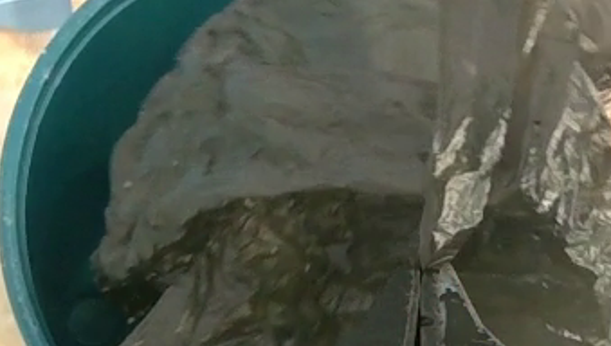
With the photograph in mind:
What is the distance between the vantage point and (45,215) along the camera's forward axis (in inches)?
11.62

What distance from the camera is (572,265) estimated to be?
13.8cm

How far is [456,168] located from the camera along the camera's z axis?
0.132m

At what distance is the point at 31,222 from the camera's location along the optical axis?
0.913 ft

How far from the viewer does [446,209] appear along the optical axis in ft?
0.432

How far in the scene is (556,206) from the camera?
0.452ft

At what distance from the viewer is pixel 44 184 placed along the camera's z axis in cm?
29.2

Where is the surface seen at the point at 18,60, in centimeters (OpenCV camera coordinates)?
(-19.6, -7.8, 57.7)

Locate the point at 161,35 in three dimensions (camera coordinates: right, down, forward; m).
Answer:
(-0.059, -0.058, 0.342)

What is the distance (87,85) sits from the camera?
0.311 metres

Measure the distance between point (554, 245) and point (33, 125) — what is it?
20.1 cm

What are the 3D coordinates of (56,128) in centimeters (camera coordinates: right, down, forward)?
(-8.8, -1.6, 29.8)

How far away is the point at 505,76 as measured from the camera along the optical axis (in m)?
0.138
